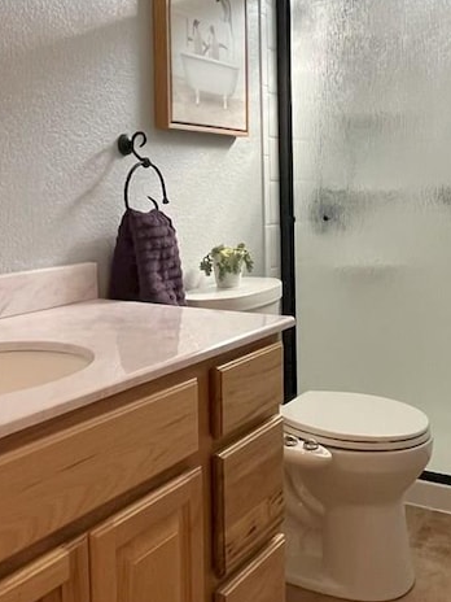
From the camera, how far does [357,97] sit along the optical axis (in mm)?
2572

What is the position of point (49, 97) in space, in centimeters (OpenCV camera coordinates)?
(-40, -46, 162)

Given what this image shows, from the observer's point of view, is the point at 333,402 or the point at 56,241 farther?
the point at 333,402

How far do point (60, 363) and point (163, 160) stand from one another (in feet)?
2.91

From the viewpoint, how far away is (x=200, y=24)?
6.76 feet

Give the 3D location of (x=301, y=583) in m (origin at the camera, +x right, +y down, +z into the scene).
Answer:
(0.20, 0.75, 2.03)

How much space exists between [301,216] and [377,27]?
0.72 m

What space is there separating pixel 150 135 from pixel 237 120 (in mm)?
425

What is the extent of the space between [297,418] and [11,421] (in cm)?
121

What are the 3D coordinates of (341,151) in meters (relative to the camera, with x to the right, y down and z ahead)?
(0.42, -0.55, 2.62)

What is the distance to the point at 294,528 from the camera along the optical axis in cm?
207

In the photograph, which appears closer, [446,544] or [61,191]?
[61,191]

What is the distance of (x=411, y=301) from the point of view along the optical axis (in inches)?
101

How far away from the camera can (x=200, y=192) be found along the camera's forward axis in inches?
85.8

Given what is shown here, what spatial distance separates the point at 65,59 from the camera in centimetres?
164

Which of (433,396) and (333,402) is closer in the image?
(333,402)

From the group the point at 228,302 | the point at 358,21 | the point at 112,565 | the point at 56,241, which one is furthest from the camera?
the point at 358,21

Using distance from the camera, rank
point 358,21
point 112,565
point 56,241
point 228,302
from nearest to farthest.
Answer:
point 112,565 → point 56,241 → point 228,302 → point 358,21

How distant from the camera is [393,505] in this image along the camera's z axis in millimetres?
1954

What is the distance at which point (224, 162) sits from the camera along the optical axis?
230cm

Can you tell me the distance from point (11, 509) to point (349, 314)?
1.94 metres

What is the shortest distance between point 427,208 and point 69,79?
4.43 ft

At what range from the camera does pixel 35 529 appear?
930 mm
